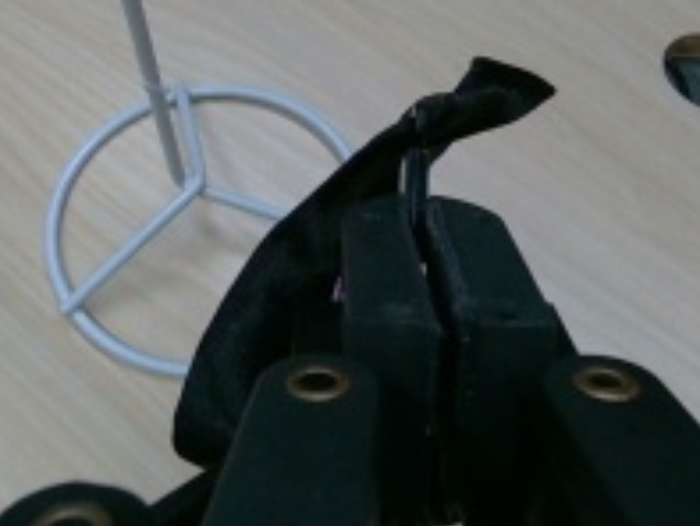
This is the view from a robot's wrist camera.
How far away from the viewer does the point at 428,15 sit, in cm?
Around 38.8 cm.
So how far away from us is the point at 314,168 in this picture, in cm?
Close to 34.6 cm.
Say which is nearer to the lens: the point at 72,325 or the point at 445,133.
The point at 445,133 is closer.
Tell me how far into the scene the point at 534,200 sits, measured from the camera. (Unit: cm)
Roughly 34.3 cm from the viewpoint.
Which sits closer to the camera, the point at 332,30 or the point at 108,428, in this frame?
That's the point at 108,428.
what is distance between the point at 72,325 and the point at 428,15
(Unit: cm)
Straight line: 22.8 cm.
